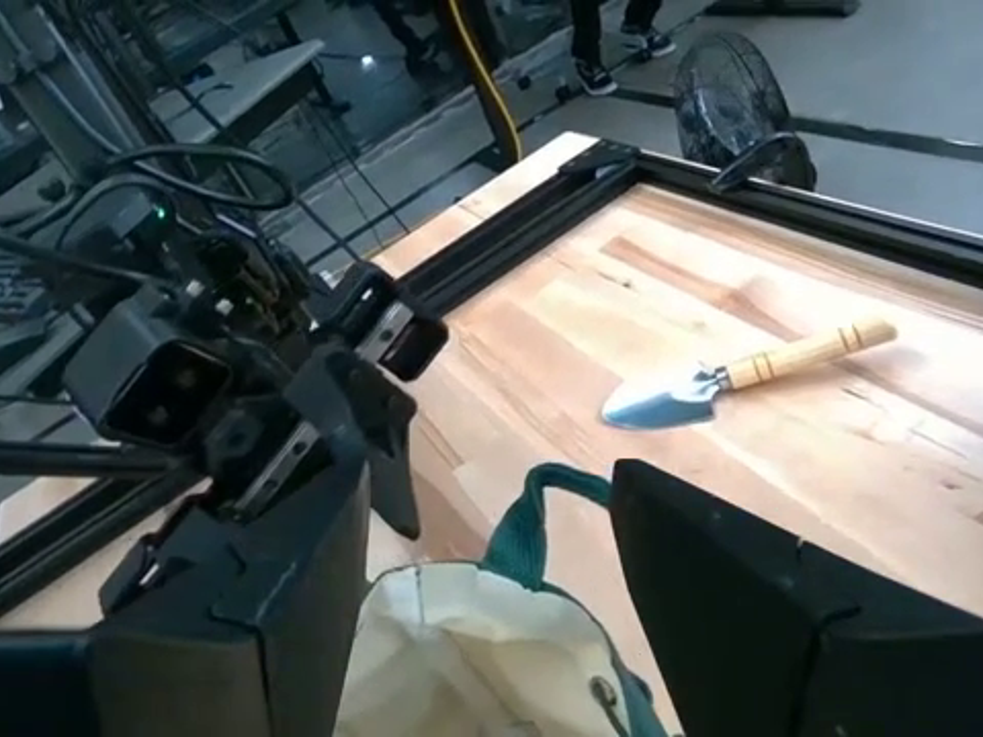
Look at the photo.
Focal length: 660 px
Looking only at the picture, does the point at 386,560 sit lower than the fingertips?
yes

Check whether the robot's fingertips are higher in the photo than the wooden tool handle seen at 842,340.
no

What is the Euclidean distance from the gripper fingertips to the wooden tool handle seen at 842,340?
around 365 mm

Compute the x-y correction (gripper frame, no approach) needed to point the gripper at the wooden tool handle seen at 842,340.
right by 229 mm / down by 67 mm

